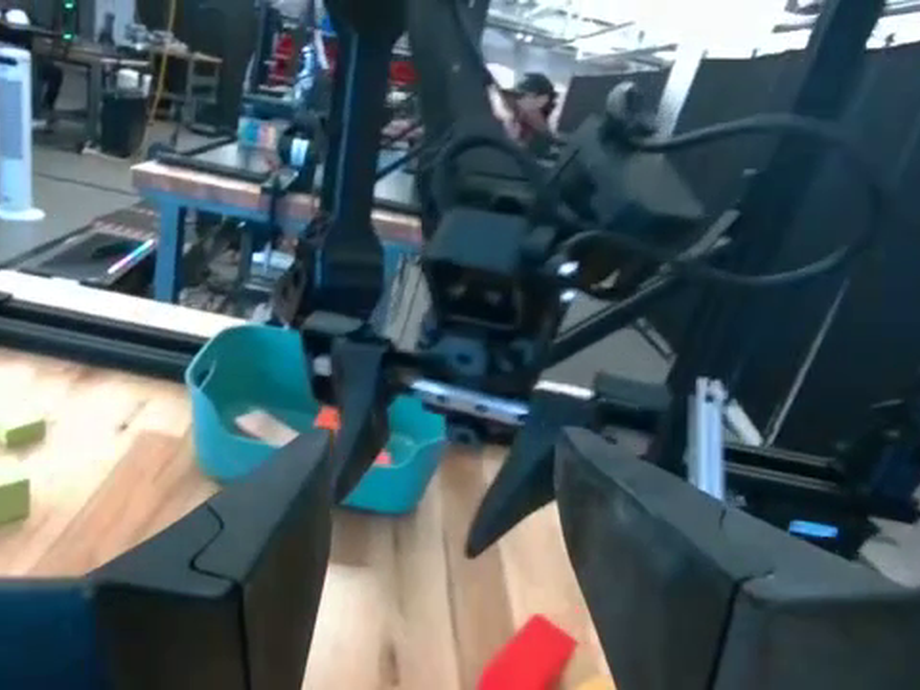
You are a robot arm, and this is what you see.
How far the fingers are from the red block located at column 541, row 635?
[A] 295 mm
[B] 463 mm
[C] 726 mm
[A]
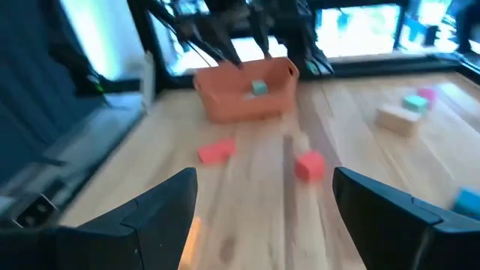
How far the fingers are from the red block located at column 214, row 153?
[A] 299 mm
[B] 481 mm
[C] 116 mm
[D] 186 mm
[A]
